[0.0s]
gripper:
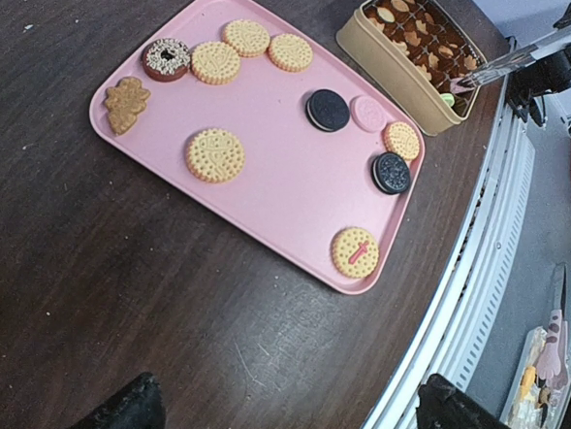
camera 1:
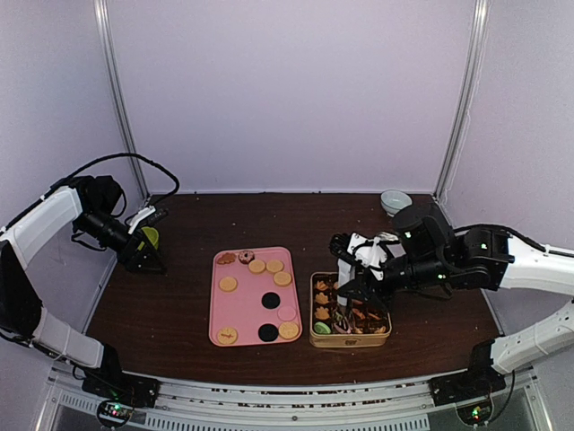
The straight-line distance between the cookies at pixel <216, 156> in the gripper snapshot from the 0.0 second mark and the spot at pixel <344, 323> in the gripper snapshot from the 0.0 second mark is 19 centimeters.
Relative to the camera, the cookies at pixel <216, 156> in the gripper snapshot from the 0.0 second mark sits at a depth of 26 centimeters.
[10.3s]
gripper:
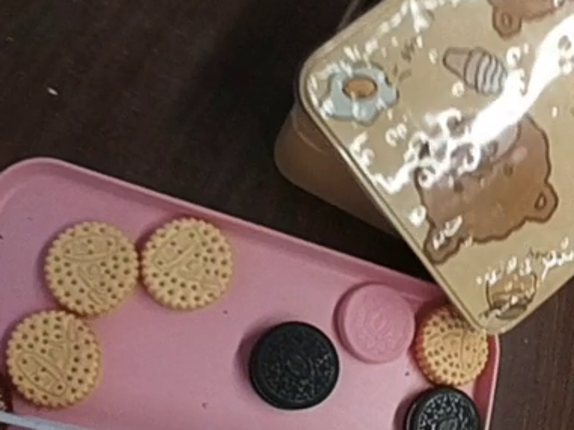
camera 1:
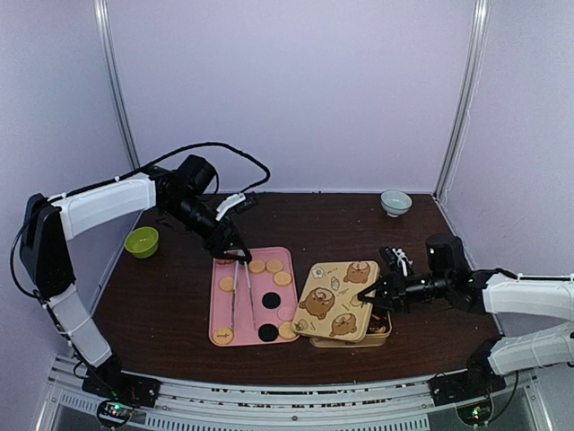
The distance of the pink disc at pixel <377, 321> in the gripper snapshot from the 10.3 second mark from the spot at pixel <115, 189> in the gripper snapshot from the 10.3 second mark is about 16 centimeters.
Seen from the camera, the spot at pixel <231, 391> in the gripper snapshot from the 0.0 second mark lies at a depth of 24 centimeters.
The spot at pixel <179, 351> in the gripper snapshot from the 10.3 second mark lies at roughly 25 centimeters from the camera.
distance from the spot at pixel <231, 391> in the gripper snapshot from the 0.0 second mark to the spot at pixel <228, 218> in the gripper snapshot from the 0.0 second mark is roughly 14 centimeters
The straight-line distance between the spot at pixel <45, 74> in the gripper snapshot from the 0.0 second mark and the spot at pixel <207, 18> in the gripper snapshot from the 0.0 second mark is 17 centimeters.
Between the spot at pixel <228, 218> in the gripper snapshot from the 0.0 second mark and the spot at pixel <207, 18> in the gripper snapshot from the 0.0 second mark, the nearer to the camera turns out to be the spot at pixel <228, 218> in the gripper snapshot from the 0.0 second mark.
